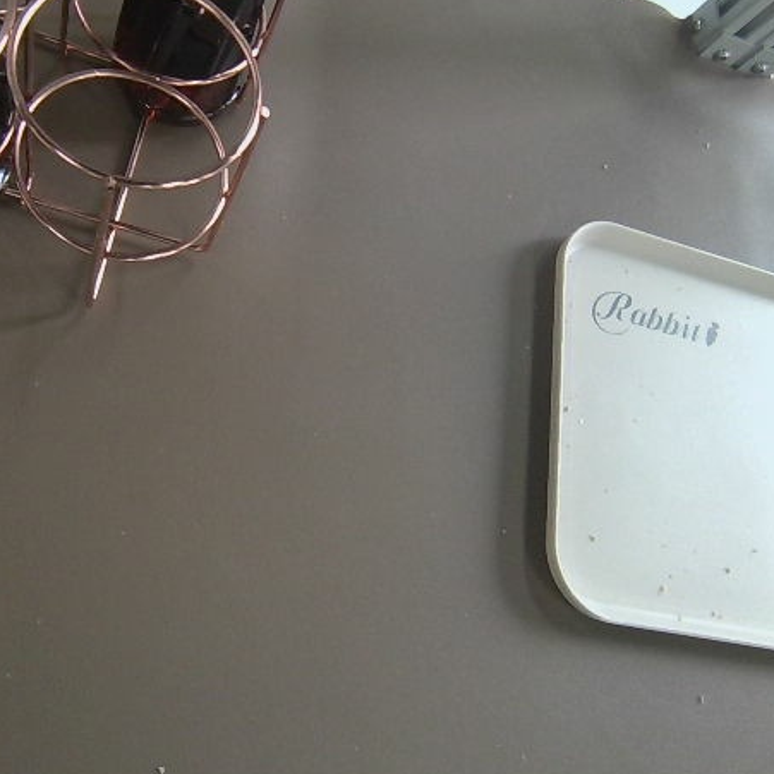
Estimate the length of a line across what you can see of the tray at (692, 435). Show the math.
Real span ~ 22.0 cm
Opposite edges: (690, 634), (702, 253)
Apparent span = sqrt((702 - 690)**2 + (634 - 253)**2) = 381 px
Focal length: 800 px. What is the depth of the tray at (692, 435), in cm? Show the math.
Distance from the camera = focal length * real span / apparent span = 800 * 22.0 / 381 = 46.2 cm
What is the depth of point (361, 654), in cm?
35.9
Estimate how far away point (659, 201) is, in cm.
48.9
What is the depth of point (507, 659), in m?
0.379
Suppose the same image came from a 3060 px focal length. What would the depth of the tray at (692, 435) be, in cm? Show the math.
Distance from the camera = focal length * real span / apparent span = 3060 * 22.0 / 381 = 176.7 cm
